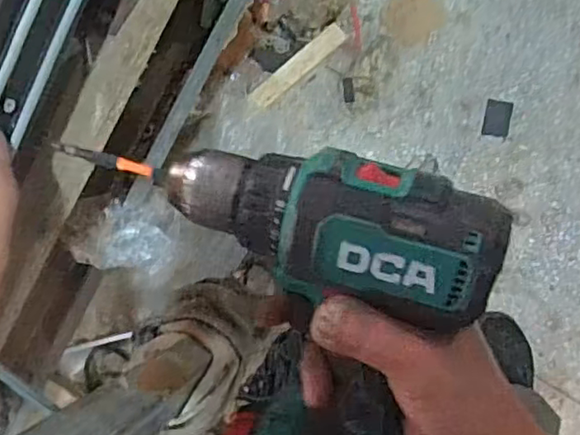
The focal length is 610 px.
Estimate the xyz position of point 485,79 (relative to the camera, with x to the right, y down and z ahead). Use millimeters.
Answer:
(385, -271, 1192)

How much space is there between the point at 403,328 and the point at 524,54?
1.053 metres

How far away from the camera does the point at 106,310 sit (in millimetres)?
1237

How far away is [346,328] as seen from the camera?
0.907 ft

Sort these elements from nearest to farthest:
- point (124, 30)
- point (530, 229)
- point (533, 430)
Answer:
point (533, 430)
point (124, 30)
point (530, 229)

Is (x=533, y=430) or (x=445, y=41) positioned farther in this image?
(x=445, y=41)

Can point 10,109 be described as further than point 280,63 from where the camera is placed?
No

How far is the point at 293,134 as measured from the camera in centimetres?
123.4

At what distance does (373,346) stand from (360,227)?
0.056 metres

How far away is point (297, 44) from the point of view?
3.991ft

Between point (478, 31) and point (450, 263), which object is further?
point (478, 31)

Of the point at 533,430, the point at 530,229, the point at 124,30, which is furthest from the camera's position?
the point at 530,229

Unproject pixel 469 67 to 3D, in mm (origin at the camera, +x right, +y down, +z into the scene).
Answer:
(353, -296, 1195)

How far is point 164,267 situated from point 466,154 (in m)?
0.635

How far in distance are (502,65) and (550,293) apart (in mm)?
452

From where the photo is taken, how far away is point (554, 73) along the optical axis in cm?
116.8

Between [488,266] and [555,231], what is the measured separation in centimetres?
99.9

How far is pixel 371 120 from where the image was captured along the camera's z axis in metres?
1.226

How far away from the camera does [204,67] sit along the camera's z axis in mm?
772

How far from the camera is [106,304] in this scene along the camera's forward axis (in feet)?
4.054

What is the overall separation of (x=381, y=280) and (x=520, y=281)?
100.8cm

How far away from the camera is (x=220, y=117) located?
3.986ft

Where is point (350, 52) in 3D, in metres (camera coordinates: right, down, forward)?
(0.120, -0.328, 1.210)
